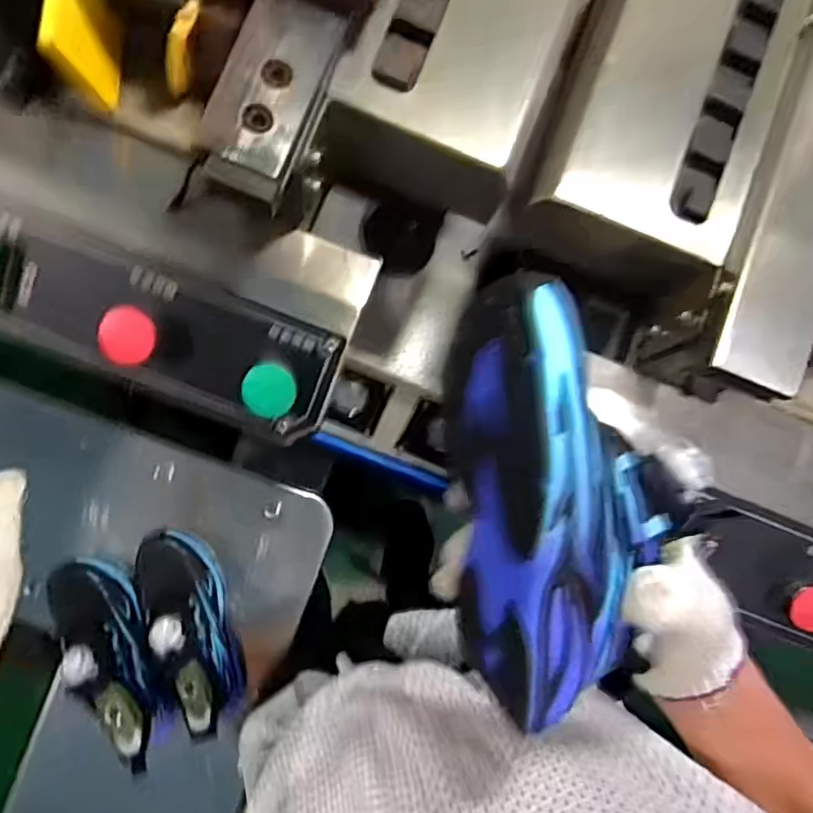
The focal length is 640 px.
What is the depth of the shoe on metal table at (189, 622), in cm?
66.7
